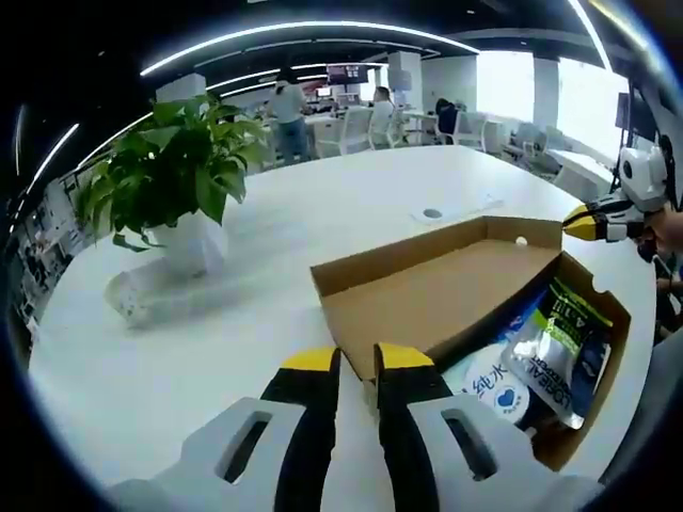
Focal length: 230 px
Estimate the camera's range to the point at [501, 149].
351.4cm, roughly.
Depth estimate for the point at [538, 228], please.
24.0cm, roughly.
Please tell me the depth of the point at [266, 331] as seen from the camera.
Its depth is about 26.5cm.
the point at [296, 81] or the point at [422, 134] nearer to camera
Looks like the point at [296, 81].
